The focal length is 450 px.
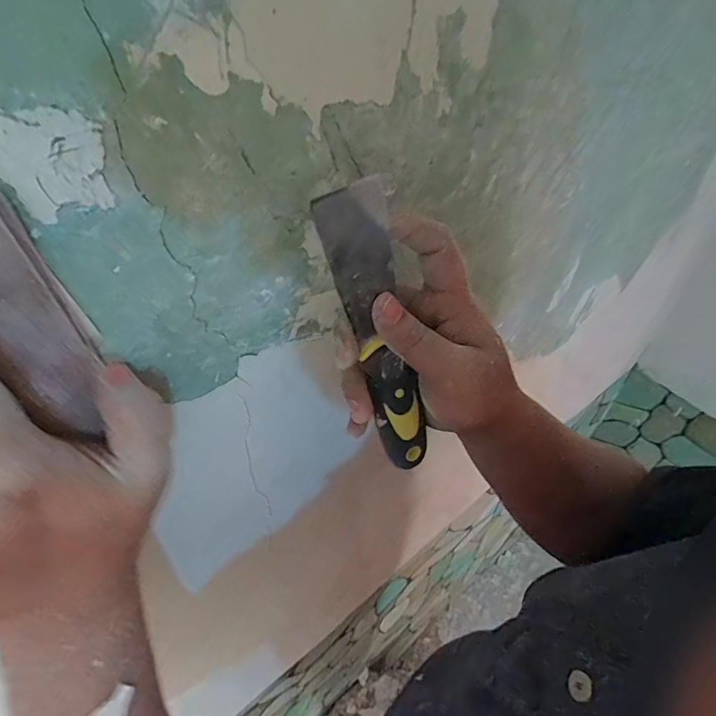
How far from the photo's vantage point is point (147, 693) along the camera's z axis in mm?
225

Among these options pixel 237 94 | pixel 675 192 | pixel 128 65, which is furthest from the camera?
pixel 675 192

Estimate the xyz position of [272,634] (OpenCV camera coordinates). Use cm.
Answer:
(-15.2, 48.6, 79.8)

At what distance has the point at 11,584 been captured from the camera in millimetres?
183

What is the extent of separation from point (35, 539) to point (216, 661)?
0.723 metres

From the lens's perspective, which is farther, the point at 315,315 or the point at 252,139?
the point at 315,315

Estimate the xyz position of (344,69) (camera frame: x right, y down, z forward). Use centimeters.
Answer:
(-0.6, -12.8, 19.8)

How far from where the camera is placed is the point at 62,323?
0.180m

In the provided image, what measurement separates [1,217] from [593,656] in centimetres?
29.8

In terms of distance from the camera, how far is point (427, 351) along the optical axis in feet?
0.793

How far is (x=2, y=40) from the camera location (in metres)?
0.126

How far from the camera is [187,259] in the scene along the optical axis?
205 millimetres

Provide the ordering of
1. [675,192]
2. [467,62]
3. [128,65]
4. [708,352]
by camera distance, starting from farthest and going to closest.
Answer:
[708,352] → [675,192] → [467,62] → [128,65]

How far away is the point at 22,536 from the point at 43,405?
0.052 metres

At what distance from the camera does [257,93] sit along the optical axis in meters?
0.180

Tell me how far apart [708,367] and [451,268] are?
3.633 feet

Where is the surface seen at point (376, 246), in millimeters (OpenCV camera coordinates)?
(9, -58, 232)

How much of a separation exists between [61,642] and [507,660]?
0.740 ft

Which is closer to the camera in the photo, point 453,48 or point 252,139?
point 252,139

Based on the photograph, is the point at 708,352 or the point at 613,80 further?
the point at 708,352

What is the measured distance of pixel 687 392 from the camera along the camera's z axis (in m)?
1.131

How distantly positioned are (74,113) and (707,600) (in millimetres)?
306

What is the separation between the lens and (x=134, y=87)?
0.153 m
